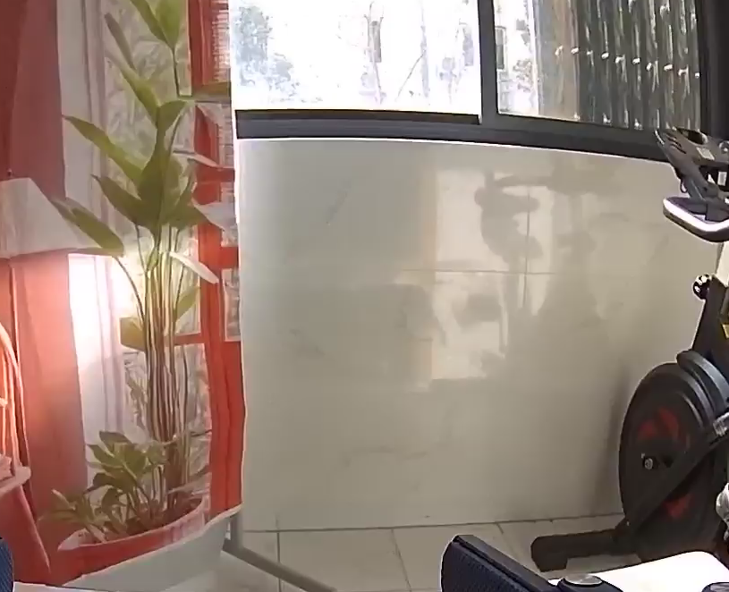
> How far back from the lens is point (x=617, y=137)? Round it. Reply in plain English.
Roughly 1.7 m from the viewpoint.
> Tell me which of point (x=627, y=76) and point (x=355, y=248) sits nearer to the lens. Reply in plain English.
Point (x=355, y=248) is closer to the camera.
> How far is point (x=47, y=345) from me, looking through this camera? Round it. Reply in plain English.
Around 1.0 m.
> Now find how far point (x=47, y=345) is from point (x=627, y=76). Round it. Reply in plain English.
1.7 m or so.
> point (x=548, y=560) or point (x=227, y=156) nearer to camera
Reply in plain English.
Point (x=227, y=156), I think.
